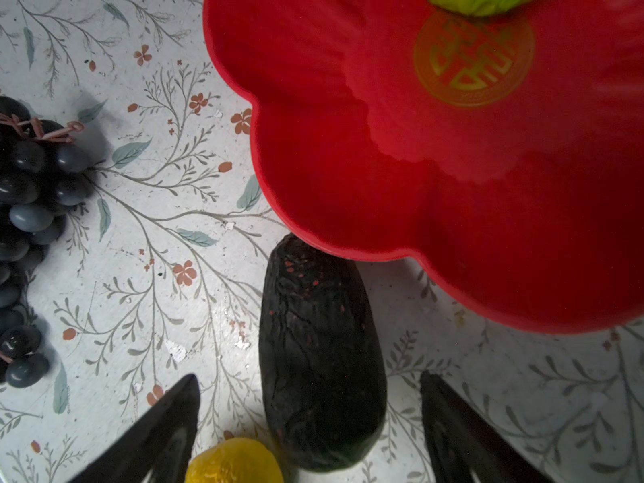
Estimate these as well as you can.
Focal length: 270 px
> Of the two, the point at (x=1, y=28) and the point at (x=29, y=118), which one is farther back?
The point at (x=1, y=28)
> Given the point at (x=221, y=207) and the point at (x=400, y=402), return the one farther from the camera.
The point at (x=221, y=207)
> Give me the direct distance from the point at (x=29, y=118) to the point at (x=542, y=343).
0.301 m
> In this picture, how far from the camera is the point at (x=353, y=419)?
0.097 m
